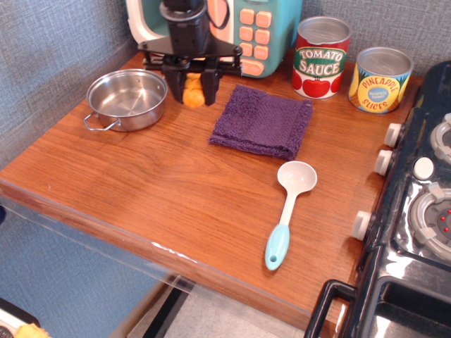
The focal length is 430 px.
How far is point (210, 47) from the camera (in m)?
0.411
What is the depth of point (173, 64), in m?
0.425
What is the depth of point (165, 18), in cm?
37.3
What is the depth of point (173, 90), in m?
0.444
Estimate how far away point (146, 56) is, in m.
0.428
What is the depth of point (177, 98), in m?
0.454
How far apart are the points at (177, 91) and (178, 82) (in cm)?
1.1
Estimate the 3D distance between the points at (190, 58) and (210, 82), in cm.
3.3
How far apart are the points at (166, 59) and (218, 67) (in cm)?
5.2
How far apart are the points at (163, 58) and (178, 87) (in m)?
0.033
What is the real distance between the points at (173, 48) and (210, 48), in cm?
3.5
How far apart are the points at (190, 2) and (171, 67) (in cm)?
7.8
